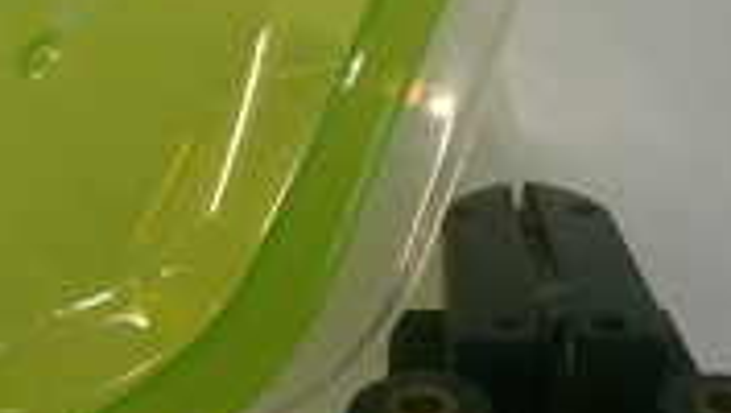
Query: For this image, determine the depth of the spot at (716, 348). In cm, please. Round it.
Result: 12 centimeters.
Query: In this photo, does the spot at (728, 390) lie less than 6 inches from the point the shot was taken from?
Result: Yes.
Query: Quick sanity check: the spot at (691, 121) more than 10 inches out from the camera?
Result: No.
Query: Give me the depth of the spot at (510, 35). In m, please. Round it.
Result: 0.15 meters.
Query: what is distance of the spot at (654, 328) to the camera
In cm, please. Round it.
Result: 8 centimeters.
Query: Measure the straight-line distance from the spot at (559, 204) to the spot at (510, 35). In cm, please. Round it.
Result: 5 centimeters.
